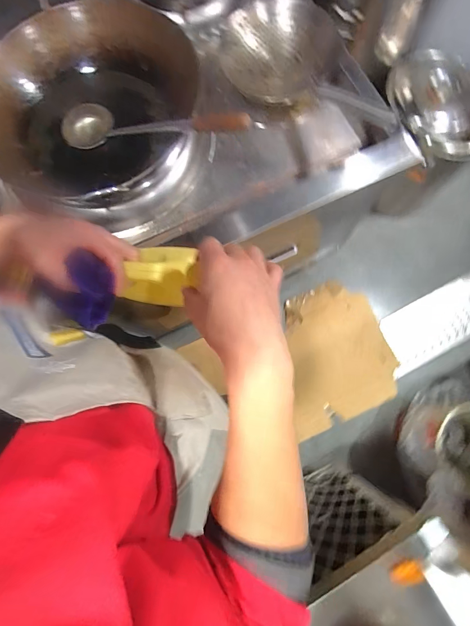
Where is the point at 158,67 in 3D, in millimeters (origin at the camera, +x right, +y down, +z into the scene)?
(-184, -588, 776)

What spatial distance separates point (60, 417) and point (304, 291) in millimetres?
1389

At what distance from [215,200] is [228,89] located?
0.30m

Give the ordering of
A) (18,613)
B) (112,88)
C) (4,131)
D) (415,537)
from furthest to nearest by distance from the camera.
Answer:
(112,88) → (4,131) → (415,537) → (18,613)

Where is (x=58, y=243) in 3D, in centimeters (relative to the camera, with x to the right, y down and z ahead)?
(-18.3, -7.3, 33.6)

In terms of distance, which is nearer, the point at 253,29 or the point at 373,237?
the point at 253,29

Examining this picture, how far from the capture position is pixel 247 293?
27.8 centimetres

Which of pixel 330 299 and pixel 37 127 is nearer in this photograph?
pixel 37 127

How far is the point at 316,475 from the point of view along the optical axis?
1181 mm

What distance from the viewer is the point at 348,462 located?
1414 millimetres

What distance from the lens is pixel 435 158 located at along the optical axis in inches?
48.73

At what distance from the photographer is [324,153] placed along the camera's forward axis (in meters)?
0.84

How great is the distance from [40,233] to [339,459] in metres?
1.48

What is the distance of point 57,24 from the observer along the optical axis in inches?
29.26

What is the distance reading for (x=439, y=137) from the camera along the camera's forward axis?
1.16m

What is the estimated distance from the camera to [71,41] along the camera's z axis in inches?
30.12

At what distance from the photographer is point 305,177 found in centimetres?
80.8

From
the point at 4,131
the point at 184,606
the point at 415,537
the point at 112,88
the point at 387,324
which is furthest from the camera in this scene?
the point at 387,324

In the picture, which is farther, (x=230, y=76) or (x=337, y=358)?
(x=337, y=358)

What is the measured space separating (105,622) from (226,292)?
8.12 inches

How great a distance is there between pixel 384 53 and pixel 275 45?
0.59 m

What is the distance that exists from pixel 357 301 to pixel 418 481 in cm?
75.9

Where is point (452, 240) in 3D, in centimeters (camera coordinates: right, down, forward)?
(110.6, -36.7, 164.5)
